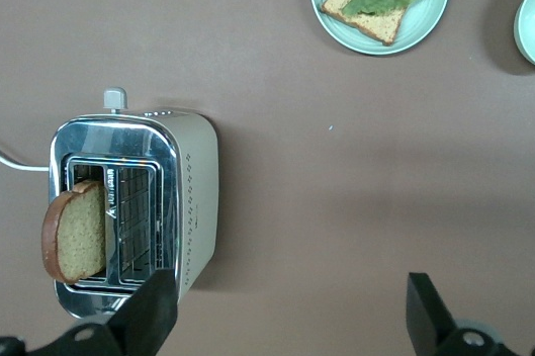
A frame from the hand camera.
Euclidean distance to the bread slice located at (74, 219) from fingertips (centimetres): 36.0
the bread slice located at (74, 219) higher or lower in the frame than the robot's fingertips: higher
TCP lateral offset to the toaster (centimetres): 17.0 to the left
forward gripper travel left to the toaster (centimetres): 27.3
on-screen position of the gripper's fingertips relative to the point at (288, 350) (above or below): above
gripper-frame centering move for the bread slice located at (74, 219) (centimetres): 25.2 to the left, then 4.0 down
